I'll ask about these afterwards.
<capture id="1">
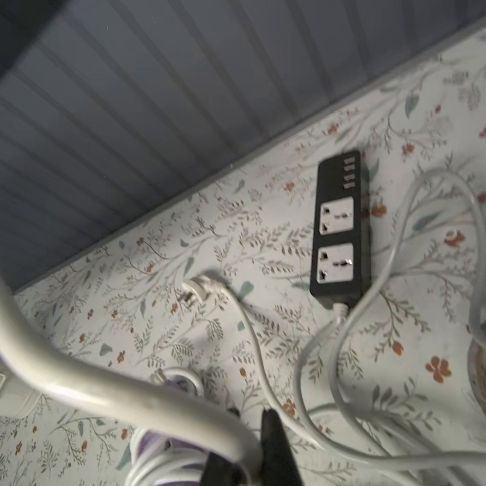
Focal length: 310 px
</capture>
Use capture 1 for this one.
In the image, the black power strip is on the right.
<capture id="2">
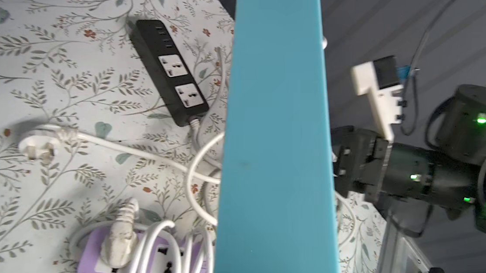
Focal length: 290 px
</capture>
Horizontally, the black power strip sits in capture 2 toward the left.
